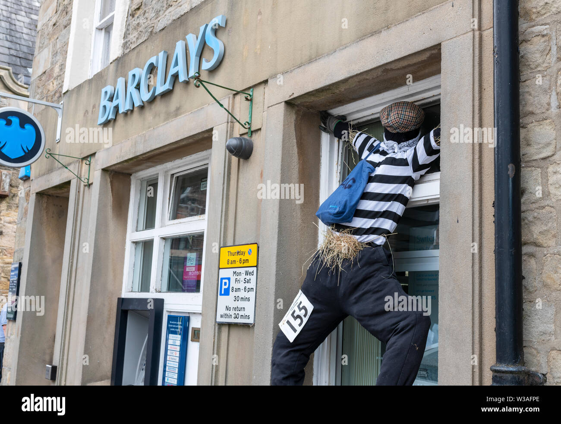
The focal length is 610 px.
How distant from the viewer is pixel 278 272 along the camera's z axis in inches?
153

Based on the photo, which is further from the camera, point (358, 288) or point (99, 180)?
point (99, 180)

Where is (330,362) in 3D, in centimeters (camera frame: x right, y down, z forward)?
(32, 97, 394)

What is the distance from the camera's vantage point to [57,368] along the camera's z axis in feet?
20.6

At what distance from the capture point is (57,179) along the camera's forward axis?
704 centimetres

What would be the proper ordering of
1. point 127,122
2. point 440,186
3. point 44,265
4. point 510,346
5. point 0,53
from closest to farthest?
point 510,346 → point 440,186 → point 127,122 → point 44,265 → point 0,53

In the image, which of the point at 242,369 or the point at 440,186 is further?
the point at 242,369

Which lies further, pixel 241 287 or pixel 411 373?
pixel 241 287

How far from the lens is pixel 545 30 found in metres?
2.79

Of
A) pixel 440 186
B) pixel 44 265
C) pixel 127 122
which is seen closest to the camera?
pixel 440 186

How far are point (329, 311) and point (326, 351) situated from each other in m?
0.57

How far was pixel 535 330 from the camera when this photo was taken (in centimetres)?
262

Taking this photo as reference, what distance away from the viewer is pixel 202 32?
4.86 meters

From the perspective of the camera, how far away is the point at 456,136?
115 inches

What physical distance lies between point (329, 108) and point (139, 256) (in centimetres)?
283

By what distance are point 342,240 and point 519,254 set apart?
107cm

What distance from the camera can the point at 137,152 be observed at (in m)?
5.52

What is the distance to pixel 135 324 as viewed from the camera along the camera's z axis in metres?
5.95

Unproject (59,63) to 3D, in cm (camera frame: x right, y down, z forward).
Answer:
(-275, -185, 763)

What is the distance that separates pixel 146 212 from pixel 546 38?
4.23 m

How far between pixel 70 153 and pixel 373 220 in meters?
4.52

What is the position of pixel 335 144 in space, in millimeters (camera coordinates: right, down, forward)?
(373, -459, 4184)
